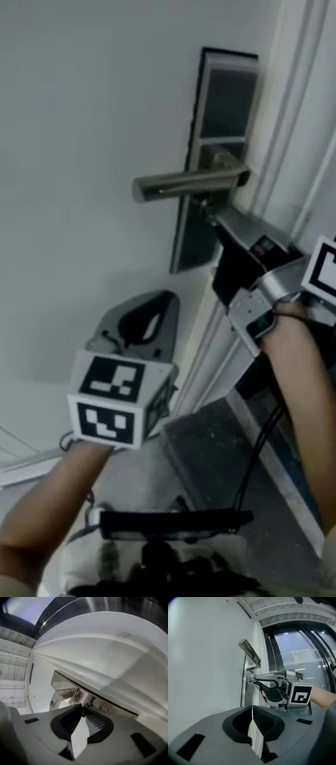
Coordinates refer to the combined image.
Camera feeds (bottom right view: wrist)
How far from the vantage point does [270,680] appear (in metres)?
0.159

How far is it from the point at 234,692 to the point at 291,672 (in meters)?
0.185

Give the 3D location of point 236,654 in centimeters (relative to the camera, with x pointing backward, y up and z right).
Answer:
(-17.0, 10.0, -5.9)

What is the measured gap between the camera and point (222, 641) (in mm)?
119

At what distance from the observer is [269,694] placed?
13.5 cm

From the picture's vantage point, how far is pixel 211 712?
8.3 cm

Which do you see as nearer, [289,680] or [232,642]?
[289,680]

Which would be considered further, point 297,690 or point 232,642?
point 232,642

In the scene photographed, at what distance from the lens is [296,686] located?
8.1cm

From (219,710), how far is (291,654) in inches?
37.74

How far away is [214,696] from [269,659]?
27.19 inches

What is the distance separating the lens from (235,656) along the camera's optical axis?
0.166 metres

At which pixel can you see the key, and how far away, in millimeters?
(250,681), 210 millimeters

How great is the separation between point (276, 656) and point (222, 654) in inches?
32.49

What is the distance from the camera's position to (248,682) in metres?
0.201

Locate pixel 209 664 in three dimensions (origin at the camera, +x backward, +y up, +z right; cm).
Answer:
(-9.1, 3.8, -10.0)

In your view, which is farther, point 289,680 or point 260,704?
point 260,704

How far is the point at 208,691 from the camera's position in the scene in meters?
0.087

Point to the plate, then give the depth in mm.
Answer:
[243,679], 188 mm
